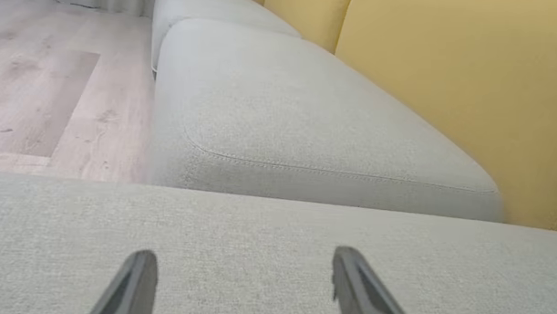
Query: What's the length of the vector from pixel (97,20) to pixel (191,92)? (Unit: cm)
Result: 255.7 centimeters
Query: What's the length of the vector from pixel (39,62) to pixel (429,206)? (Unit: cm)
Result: 179.8 centimeters
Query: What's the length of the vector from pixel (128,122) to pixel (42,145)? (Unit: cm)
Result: 34.1 centimeters
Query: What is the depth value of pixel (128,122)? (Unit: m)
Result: 1.498 meters
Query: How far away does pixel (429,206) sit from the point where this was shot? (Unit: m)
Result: 0.690 meters
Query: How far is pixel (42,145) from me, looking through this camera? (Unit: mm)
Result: 1201 millimeters
